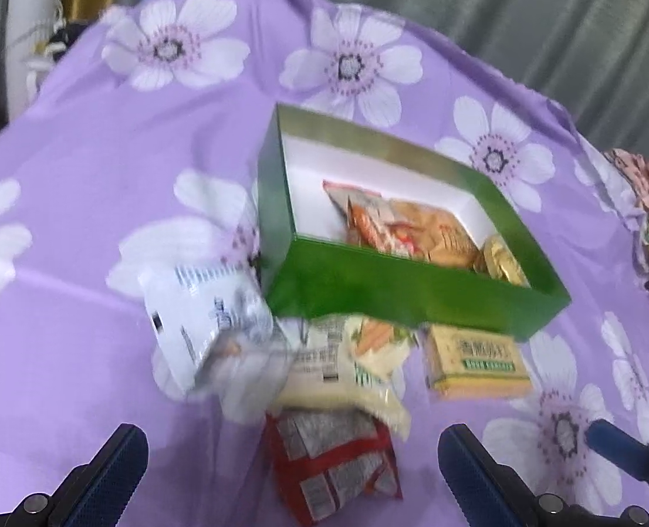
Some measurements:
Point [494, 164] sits 587 millimeters from the camera.
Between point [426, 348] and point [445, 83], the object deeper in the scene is point [445, 83].
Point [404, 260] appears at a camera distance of 208 millimeters.
